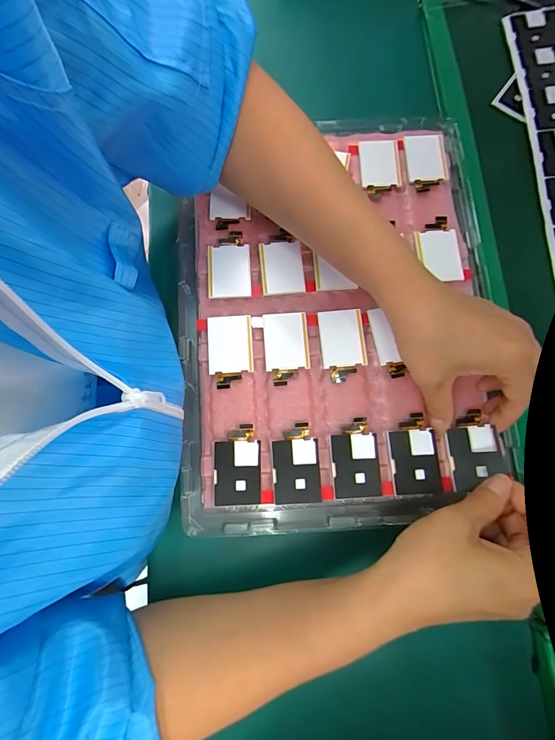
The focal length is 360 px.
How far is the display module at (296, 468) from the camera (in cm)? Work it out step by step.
Edges: (296, 423), (302, 504)
Real span ≈ 6.0 cm
Span in the image = √((302 − 296)² + (504 − 423)²) = 81 px
Depth = focal length × real span ÷ span in the image = 360 × 6.0 ÷ 81 = 26.7 cm
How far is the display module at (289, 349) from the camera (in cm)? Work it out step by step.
Edges: (278, 313), (284, 385)
Real span ≈ 5.7 cm
Span in the image = √((284 − 278)² + (385 − 313)²) = 72 px
Depth = focal length × real span ÷ span in the image = 360 × 5.7 ÷ 72 = 28.5 cm
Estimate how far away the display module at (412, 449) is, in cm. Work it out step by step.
Edges: (412, 413), (423, 494)
Real span ≈ 6.1 cm
Span in the image = √((423 − 412)² + (494 − 413)²) = 82 px
Depth = focal length × real span ÷ span in the image = 360 × 6.1 ÷ 82 = 26.8 cm
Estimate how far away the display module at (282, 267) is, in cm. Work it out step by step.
Edges: (280, 232), (280, 294)
Real span ≈ 5.2 cm
Span in the image = 294 − 232 = 62 px
Depth = focal length × real span ÷ span in the image = 360 × 5.2 ÷ 62 = 30.2 cm
